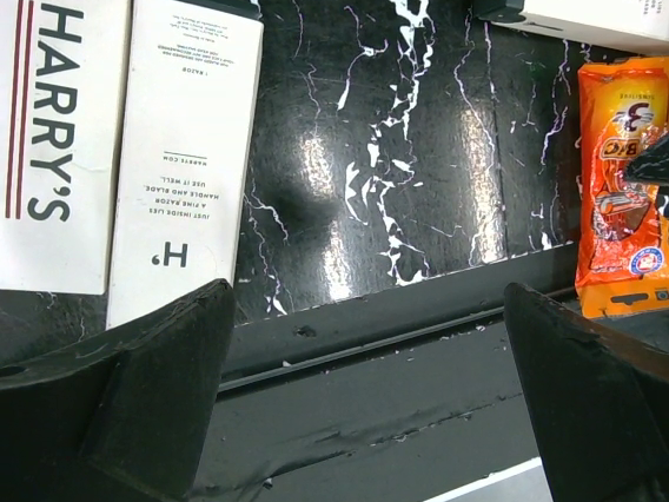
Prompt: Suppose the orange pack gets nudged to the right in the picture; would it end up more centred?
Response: no

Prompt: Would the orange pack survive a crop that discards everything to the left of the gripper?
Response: yes

